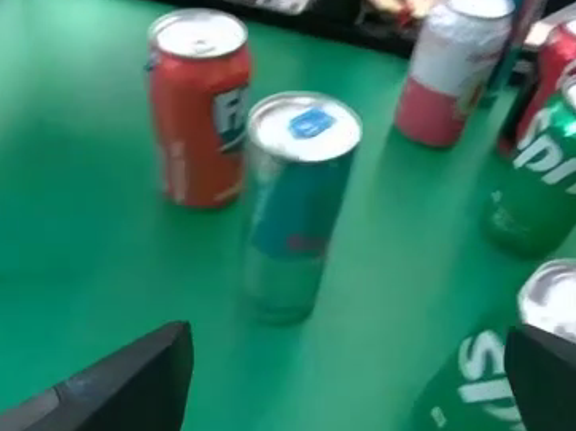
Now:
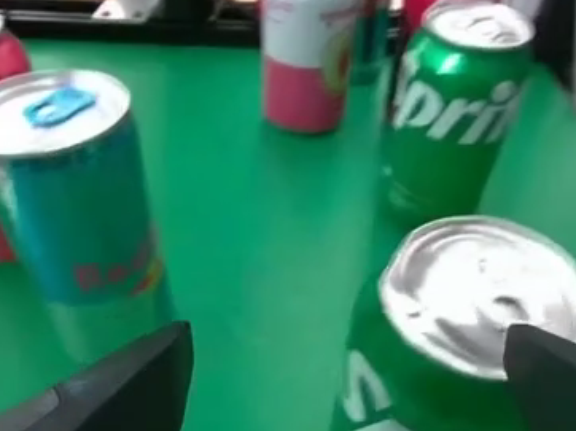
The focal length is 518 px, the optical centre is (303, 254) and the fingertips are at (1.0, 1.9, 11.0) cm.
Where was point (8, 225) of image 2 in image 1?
[253, 196]
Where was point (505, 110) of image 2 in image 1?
out of view
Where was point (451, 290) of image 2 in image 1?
[565, 308]
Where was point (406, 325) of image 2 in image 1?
[534, 324]
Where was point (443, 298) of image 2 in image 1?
[560, 312]
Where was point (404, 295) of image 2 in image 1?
[537, 306]
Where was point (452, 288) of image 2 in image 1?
[566, 307]
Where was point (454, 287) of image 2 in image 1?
[567, 307]
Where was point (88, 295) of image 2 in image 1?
[286, 253]
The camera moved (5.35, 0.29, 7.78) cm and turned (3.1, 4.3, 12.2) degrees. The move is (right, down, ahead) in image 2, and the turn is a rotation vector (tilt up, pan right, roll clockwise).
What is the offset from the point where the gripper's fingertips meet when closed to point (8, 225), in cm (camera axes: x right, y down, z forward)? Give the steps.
Same point in image 1: (253, 196)
Lens distortion: small
With the camera's turn undone = (253, 196) rotated by (-3.1, -4.3, -12.2) degrees = (206, 240)
Shift in x = 206 - 8 = 198 px
Pixels from centre = 206 - 303 = -97 px
Depth = (focal length * move right - pixels from centre * move ahead) / shift = (518 * 5.35 - (-97) * 7.78) / 198 = (2771.3 - (-754.66)) / 198 = 3525.96 / 198 = 17.8 cm
Right of the camera = (x - centre x) * depth / focal length = (8 - 303) * 17.8 / 518 = -10.1 cm
Down from the camera = (y - centre y) * depth / focal length = (225 - 254) * 17.8 / 518 = -1.0 cm
From the fingertips = (right, down, depth) - fingertips = (-10.1, -1.0, 17.8) - (1.0, 1.9, 11.0) = (-11.1, -2.9, 6.8) cm
Would the fingertips close on that exact spot? no
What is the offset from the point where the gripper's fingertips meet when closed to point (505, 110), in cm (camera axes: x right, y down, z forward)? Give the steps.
Same point in image 1: out of view, so can't triangulate
Depth by eye ≈ 26.4 cm
Right of the camera = (x - centre x) * depth / focal length = (505 - 303) * 26.4 / 518 = 10.3 cm
Down from the camera = (y - centre y) * depth / focal length = (110 - 254) * 26.4 / 518 = -7.3 cm
From the fingertips = (right, down, depth) - fingertips = (10.3, -7.3, 26.4) - (1.0, 1.9, 11.0) = (9.3, -9.2, 15.4) cm
Would the fingertips close on that exact spot? no
